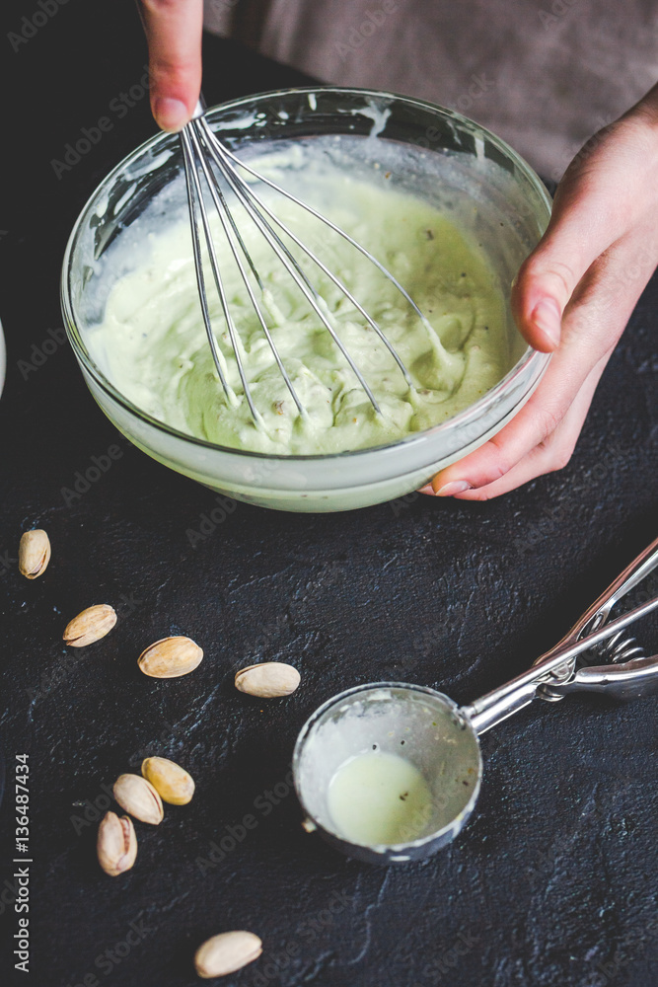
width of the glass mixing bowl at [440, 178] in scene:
0.18 metres
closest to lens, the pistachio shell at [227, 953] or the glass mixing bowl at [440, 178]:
the pistachio shell
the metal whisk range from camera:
0.47 metres
